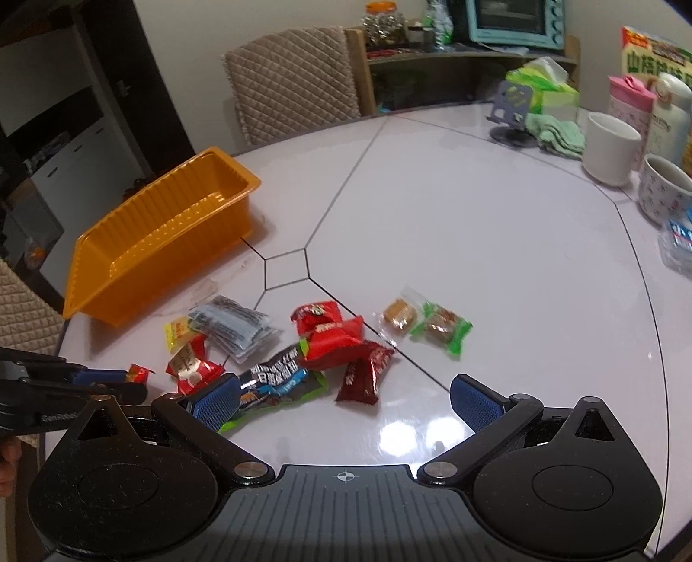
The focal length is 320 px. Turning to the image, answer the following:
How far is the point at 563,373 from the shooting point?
201 mm

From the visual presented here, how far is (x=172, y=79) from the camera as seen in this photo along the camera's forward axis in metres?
0.99

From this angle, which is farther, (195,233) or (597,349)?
(195,233)

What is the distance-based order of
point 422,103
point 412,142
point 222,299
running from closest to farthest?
point 222,299 < point 412,142 < point 422,103

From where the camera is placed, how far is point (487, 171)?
1.243ft

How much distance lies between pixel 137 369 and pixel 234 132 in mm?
1351

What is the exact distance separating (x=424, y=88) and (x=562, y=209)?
1201 mm

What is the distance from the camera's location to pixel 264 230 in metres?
0.38

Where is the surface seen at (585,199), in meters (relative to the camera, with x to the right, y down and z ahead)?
(0.305, -0.127, 0.314)

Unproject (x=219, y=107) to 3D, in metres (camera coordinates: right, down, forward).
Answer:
(-0.547, -0.830, 1.152)

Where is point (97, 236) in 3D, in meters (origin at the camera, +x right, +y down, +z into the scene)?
(-0.389, -0.098, 0.392)

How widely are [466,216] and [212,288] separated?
28.7 centimetres

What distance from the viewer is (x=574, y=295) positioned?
23.9 cm

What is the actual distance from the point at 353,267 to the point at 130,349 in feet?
0.86

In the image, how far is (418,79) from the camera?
1.16m

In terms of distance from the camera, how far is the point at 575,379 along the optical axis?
195 mm

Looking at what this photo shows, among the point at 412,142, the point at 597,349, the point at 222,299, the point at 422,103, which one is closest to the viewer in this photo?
the point at 597,349

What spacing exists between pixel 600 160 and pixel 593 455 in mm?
446

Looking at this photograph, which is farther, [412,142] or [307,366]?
[412,142]

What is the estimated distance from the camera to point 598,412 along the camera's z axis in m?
0.07

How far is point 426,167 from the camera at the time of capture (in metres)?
0.41

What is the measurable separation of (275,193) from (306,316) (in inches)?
9.75

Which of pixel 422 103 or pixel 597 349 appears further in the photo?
pixel 422 103
